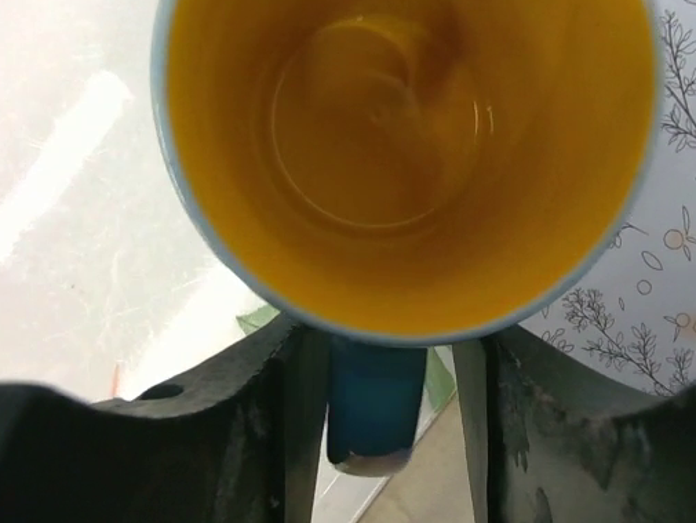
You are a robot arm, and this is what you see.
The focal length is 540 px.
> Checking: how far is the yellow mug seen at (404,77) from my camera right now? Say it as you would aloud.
one hundred forty millimetres
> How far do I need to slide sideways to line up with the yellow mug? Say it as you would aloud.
right four millimetres
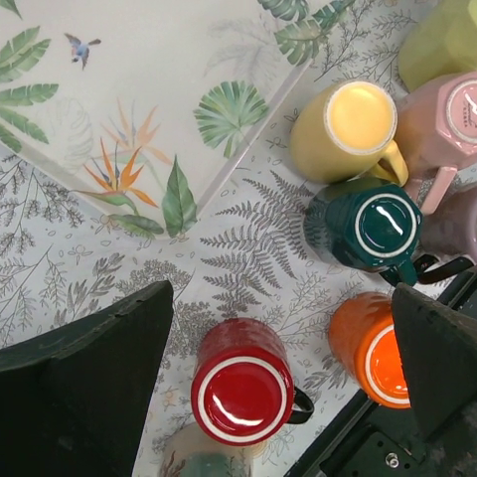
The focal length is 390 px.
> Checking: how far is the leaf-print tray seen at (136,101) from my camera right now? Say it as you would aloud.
three hundred fifty-eight millimetres
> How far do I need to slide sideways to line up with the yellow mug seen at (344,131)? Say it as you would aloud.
right forty-five millimetres
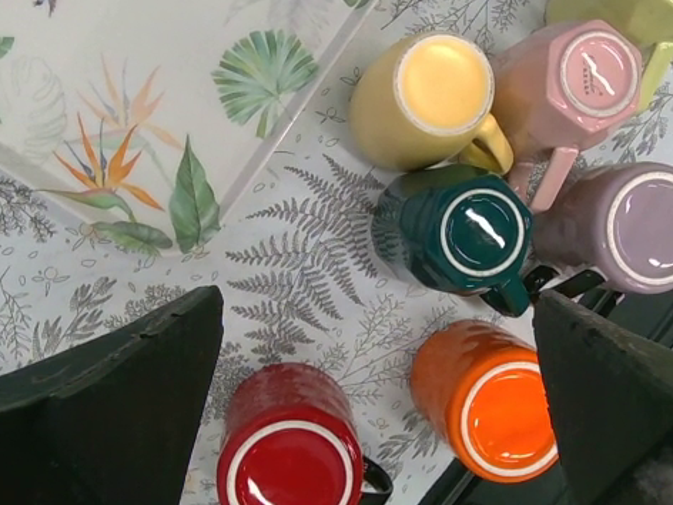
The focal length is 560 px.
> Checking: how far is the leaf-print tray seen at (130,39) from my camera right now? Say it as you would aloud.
three hundred sixty millimetres
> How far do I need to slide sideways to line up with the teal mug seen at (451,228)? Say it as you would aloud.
right thirty-eight millimetres
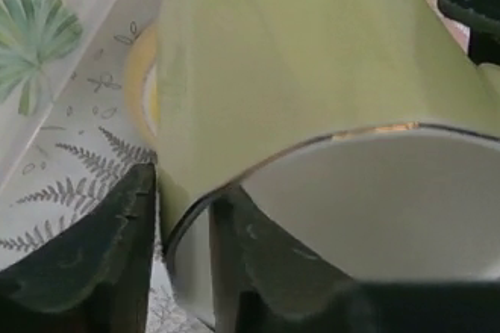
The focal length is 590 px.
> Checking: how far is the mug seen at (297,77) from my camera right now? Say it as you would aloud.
one hundred fifteen millimetres
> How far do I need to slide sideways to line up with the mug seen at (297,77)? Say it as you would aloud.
right twenty-three millimetres
